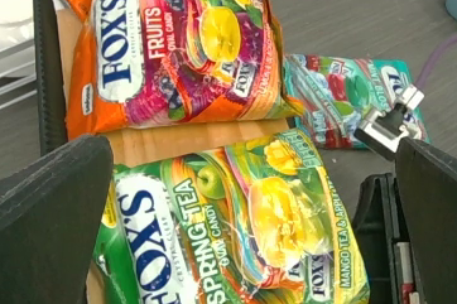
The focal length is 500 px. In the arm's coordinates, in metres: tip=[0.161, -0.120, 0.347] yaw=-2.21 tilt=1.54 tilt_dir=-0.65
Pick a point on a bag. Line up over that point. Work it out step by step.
Bag: at (227, 255)
Going straight down, the gripper lands at: (210, 283)
Error right in the image: about 0.009 m
Error up in the image: about 0.015 m
Image right, in the arm's axes = (cos(yaw), sin(yaw)) = (cos(-2.21), sin(-2.21)) = (-0.597, -0.803)
Image up, in the arm's axes = (-sin(yaw), cos(yaw)) = (0.803, -0.597)
Move = error right * image right + error up * image up = 0.009 * (-0.597, -0.803) + 0.015 * (0.803, -0.597) = (0.007, -0.016) m
Target = tip + move = (0.161, -0.120) + (0.007, -0.016) = (0.168, -0.136) m
Distance to move = sqrt(0.007^2 + (-0.016)^2) = 0.017 m
Already lined up (within 0.02 m)? 0.017 < 0.02, so yes
